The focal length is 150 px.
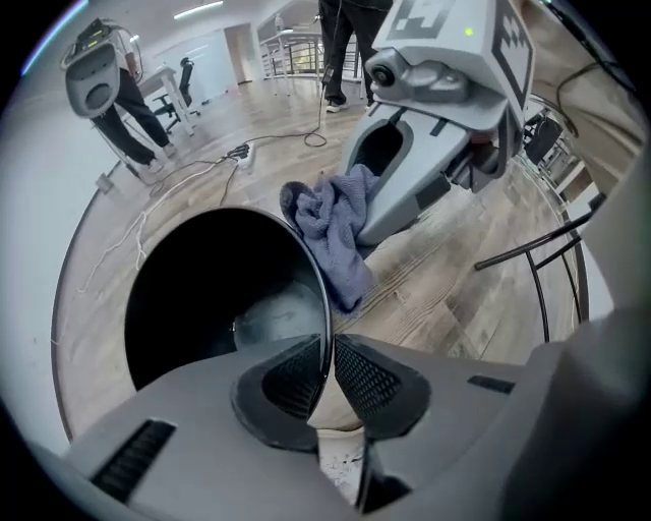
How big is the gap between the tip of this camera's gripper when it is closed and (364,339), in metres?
0.02

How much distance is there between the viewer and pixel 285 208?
11.5cm

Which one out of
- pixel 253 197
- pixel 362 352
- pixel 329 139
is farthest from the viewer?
pixel 329 139

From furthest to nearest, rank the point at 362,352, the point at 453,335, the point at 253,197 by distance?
the point at 253,197 → the point at 453,335 → the point at 362,352

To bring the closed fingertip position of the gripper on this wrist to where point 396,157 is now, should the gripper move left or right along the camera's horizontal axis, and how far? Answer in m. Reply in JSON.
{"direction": "right", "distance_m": 0.035}

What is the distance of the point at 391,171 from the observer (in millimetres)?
83

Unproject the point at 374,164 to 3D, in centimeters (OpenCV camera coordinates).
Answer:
(4.0, -8.0, 11.3)

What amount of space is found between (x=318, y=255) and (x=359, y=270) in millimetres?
30

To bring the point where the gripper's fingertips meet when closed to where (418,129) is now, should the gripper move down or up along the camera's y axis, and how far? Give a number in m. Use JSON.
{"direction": "up", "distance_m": 0.131}

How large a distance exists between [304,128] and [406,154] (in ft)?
3.25

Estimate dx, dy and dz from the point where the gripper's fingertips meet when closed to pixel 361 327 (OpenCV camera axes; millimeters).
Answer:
(69, 95, 208)

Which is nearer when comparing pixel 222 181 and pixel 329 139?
pixel 222 181

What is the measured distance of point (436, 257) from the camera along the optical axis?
38.1cm

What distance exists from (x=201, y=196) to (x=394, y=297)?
0.80m

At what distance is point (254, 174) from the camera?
1.827 feet

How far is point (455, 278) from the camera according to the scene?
355 mm

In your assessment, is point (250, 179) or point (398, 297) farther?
point (250, 179)

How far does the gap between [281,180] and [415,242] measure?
51.0cm

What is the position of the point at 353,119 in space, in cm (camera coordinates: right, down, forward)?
(17.8, -93.4, 79.9)

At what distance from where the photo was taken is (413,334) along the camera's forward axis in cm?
30.5

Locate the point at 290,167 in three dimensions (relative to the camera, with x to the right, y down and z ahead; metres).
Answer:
(-0.148, -0.381, 0.565)

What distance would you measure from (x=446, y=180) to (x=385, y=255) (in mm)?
331

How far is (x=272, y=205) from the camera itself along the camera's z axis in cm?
47.6

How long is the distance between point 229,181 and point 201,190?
5.71 inches

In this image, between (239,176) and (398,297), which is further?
(239,176)

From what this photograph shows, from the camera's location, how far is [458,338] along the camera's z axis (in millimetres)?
291

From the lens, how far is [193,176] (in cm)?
60.3
